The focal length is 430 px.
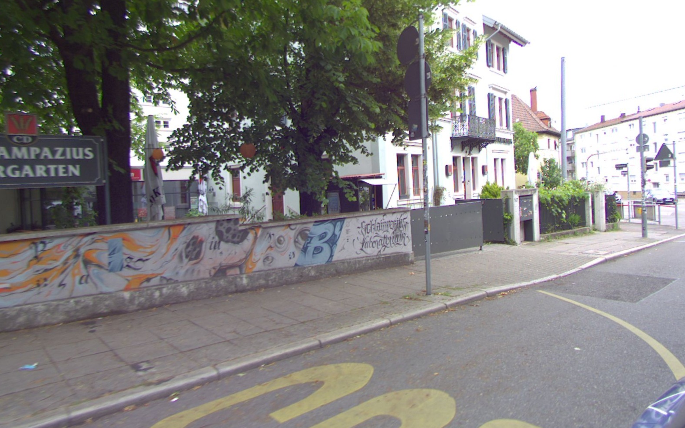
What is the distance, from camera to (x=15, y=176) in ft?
16.5

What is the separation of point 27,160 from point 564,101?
86.8 ft

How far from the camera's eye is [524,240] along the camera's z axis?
1380cm

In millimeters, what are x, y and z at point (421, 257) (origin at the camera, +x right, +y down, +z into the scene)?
(1887, 1002, 10650)

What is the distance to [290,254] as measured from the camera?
24.6 feet

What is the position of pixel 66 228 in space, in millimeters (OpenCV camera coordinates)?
(-3474, 176, 5250)

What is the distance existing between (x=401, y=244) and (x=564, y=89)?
67.6 ft

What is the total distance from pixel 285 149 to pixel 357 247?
8.35 feet

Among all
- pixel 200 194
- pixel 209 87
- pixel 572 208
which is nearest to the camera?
pixel 209 87

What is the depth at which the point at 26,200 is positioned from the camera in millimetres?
19317

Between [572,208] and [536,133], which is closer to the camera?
[572,208]

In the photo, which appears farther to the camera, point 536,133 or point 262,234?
point 536,133

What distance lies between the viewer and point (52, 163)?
531 centimetres

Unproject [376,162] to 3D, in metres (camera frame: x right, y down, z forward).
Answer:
(1.28, -1.85, 16.16)

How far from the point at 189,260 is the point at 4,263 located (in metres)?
2.22

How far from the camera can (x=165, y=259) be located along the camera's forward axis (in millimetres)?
6016

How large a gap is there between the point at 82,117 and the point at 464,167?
59.2ft

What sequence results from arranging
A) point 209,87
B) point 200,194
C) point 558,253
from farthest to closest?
point 200,194 → point 558,253 → point 209,87

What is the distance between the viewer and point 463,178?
70.3ft

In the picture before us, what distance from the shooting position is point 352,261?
8430mm

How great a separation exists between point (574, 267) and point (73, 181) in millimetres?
9902

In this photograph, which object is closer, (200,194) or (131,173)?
(131,173)

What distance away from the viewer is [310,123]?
871 centimetres
